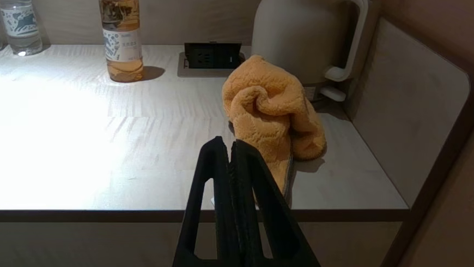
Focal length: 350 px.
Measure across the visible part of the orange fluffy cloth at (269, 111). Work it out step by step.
Real size ≈ 15.3 cm
Edge pixels: (234, 70), (310, 159)
Size in the image = √((310 - 234)² + (159 - 70)²) = 117 px
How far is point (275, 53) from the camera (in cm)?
51.6
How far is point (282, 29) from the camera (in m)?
0.494
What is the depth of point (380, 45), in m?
0.441
